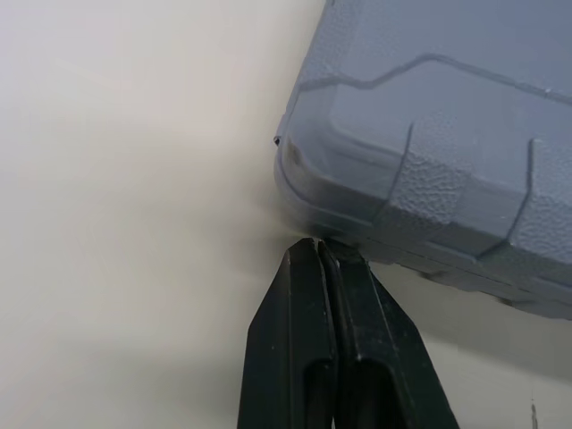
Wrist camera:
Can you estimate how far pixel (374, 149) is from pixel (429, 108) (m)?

0.014 m

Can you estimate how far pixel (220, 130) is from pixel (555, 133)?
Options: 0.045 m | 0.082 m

0.082 m

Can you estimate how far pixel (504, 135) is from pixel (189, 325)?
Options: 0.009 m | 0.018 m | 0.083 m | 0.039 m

0.083 m

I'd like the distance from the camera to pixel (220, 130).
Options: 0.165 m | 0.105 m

0.105 m

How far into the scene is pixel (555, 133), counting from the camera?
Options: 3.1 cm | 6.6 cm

6.6 cm

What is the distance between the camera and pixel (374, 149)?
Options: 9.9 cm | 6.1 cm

6.1 cm

